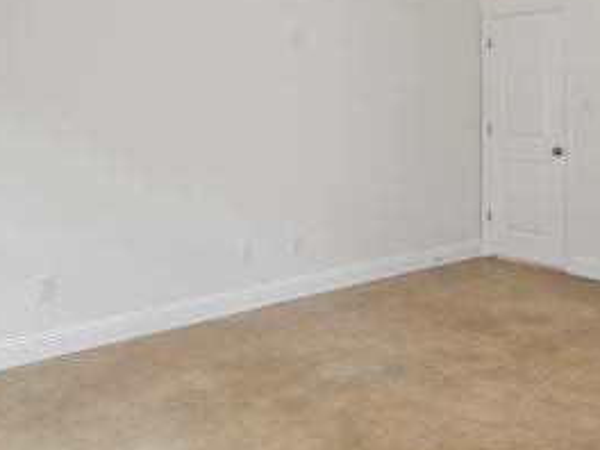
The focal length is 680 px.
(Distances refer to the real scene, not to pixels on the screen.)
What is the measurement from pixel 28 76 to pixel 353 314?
7.82 feet

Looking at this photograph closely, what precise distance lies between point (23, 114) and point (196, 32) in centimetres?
113

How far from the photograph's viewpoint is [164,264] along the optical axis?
420 centimetres

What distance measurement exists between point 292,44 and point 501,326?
226 cm

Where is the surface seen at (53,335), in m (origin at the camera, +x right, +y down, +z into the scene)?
(-1.30, 0.56, 3.82)

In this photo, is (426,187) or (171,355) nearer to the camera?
(171,355)

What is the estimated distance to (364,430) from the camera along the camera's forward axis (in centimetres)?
294

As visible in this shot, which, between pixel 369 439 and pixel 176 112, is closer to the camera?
pixel 369 439

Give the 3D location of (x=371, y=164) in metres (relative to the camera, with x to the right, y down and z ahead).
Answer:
(0.55, -0.47, 5.17)

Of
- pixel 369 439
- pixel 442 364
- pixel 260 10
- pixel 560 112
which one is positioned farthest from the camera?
pixel 560 112

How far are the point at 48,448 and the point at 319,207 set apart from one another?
253 centimetres

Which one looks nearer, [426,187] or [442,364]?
[442,364]

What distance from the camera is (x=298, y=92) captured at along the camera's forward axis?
467cm

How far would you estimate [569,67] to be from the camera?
5199 millimetres

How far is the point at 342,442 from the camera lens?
112 inches

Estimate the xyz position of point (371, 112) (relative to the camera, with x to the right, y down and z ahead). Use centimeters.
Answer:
(55, -87, 512)

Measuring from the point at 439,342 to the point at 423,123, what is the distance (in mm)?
2137

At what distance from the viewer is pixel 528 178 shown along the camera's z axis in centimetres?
564

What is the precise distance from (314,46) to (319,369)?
225 cm

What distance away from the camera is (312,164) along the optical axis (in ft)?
15.8

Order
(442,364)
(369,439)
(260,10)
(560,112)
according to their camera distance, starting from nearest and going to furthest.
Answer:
(369,439)
(442,364)
(260,10)
(560,112)

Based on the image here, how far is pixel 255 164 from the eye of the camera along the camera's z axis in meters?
4.52

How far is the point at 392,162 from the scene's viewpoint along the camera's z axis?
17.4ft
